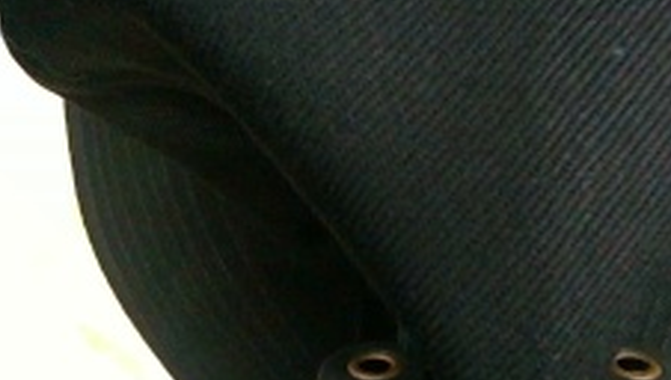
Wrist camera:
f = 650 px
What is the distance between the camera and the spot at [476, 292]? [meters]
About 0.066 m.
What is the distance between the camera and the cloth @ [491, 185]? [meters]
About 0.064 m.
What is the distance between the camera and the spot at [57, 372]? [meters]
About 0.420 m.
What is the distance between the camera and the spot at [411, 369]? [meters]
About 0.080 m.
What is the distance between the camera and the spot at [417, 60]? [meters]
About 0.066 m.
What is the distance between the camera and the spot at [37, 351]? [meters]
About 0.427 m.
